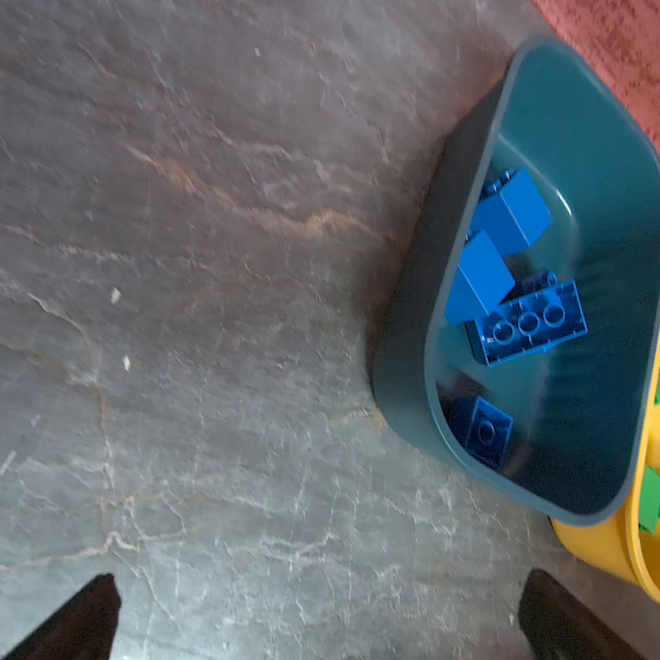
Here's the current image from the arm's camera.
<question>Closer to the gripper's fingertips: the blue brick at pixel 540,320 or the dark teal container at pixel 552,125?</question>
<answer>the blue brick</answer>
<question>Given the fingertips' 12 inches straight-line range, does the blue lego at pixel 479,423 lie in range?</question>
<answer>yes</answer>
